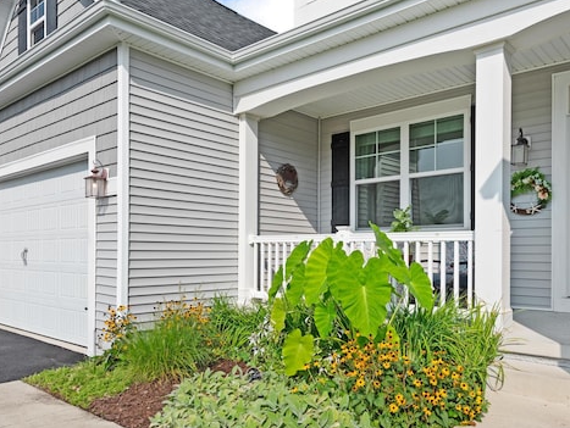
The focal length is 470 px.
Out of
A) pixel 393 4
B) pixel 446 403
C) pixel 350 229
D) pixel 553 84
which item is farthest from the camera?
pixel 350 229

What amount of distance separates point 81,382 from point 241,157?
2.95 m

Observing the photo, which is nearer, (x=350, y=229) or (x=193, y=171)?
(x=193, y=171)

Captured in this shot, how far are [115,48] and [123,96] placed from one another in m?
0.54

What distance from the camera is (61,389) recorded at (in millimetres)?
3714

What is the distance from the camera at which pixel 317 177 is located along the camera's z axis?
680cm

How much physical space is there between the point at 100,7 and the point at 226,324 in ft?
10.2

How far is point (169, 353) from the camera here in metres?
3.70

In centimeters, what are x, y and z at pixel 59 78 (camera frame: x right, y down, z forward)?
(-258, -154, 550)

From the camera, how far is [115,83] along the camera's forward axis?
468 centimetres

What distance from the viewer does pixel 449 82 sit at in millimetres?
5407

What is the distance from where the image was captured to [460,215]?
551 cm

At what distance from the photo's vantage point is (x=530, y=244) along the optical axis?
497 centimetres

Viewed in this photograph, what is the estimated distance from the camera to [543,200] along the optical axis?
484cm

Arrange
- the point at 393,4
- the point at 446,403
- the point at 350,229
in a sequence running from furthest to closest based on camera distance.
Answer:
the point at 350,229
the point at 393,4
the point at 446,403

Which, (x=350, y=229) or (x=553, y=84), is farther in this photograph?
(x=350, y=229)

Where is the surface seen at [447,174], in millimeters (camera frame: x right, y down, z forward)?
(1970, -470, 5642)

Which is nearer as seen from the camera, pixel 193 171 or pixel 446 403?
pixel 446 403

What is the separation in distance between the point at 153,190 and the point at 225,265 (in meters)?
1.21

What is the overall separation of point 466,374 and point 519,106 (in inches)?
138

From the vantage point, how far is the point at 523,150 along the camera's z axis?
4995 millimetres

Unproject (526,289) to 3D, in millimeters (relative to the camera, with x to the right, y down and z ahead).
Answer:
(2625, 823, 4962)

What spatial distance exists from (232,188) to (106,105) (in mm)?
1582
